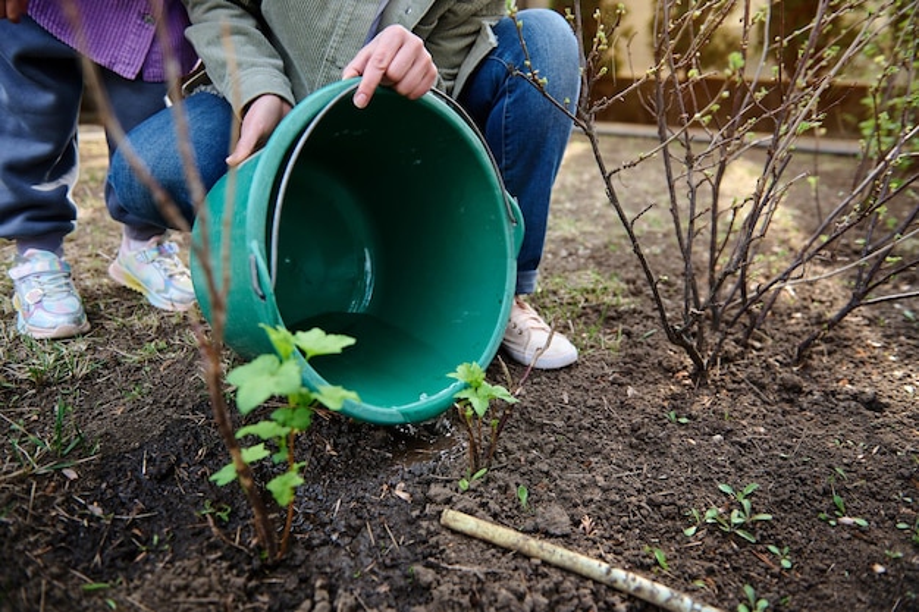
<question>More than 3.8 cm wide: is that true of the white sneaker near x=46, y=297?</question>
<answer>Yes.</answer>
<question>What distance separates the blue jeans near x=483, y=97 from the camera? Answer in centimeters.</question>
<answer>108.5 cm.</answer>
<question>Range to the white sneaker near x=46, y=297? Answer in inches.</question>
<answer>42.3 in.</answer>
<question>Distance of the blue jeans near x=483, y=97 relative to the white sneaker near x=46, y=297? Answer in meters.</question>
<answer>0.521 m.</answer>
